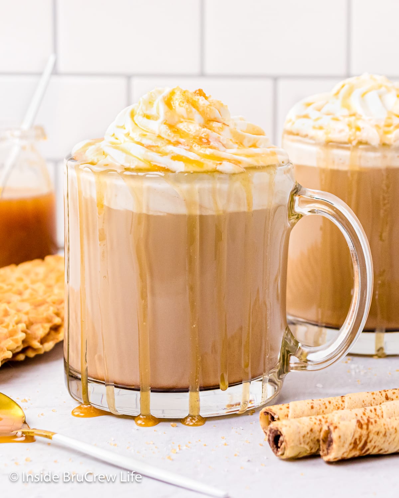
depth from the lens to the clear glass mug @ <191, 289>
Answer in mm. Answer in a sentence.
The clear glass mug @ <191, 289> is at a depth of 353 millimetres.
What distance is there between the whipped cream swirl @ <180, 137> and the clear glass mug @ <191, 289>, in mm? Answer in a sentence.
The actual distance between the whipped cream swirl @ <180, 137> and the clear glass mug @ <191, 289> is close to 56 millimetres.
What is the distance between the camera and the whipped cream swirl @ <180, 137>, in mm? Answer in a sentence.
As far as I can tell, the whipped cream swirl @ <180, 137> is 356 millimetres from the camera.
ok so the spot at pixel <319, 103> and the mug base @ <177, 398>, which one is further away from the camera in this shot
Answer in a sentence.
From the camera's viewpoint, the farther of the spot at pixel <319, 103> and the mug base @ <177, 398> is the spot at pixel <319, 103>.
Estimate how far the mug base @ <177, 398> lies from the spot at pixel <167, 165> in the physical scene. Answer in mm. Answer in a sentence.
The Euclidean distance from the spot at pixel <167, 165> to the mug base @ <177, 398> measures 86 millimetres.
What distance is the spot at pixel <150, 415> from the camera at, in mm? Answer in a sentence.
The camera is separated from the spot at pixel <150, 415> by 362 millimetres.
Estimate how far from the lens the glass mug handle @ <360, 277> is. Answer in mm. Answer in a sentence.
From the viewpoint of this photo, the glass mug handle @ <360, 277> is 373 millimetres away.
